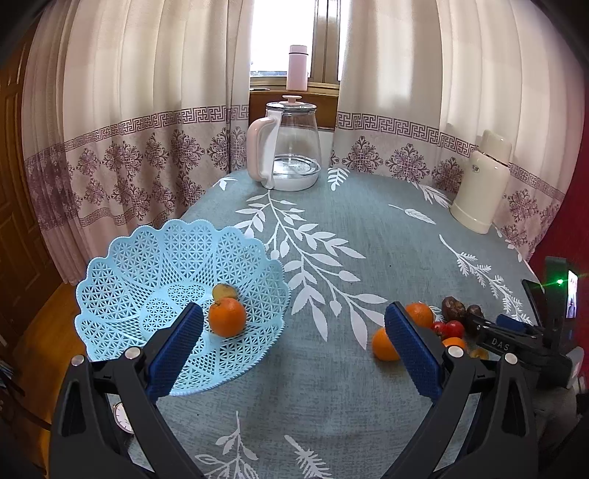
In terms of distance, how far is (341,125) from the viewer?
22.03 inches

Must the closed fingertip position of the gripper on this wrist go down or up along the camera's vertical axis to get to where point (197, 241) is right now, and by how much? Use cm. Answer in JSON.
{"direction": "up", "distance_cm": 3.4}

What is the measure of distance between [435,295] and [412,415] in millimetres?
177

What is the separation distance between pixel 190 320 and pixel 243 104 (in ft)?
2.207

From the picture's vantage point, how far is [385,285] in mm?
282

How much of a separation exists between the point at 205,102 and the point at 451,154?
31.46 inches

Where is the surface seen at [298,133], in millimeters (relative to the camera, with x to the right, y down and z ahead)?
(14, -233, 451)

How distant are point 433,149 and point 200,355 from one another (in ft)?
2.454

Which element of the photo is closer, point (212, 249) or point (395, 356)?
point (395, 356)

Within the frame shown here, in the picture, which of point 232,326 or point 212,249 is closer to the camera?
point 232,326

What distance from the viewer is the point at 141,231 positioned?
0.771 ft

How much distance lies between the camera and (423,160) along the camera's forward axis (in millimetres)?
588

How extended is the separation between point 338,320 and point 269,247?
0.486 ft

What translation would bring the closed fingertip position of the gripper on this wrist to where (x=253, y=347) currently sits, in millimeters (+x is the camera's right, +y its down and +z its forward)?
(-33, 56, 49)

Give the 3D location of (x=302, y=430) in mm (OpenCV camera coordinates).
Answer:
(8, 156, 140)

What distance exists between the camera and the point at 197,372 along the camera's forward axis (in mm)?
159

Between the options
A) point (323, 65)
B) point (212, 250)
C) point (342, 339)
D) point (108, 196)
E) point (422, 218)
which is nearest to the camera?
point (342, 339)

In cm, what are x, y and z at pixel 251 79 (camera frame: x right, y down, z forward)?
(-15.2, -59.8, 67.4)

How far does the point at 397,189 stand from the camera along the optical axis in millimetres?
533

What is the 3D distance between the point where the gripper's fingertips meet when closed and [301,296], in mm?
137

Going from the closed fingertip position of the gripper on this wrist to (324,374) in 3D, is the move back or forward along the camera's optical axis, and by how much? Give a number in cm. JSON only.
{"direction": "forward", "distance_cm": 5.4}

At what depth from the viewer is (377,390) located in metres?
0.169

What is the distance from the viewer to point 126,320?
0.181m

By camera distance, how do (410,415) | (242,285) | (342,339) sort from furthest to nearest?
1. (242,285)
2. (342,339)
3. (410,415)

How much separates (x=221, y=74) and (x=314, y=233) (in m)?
0.542

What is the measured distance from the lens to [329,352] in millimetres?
205

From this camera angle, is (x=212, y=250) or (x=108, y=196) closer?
(x=212, y=250)
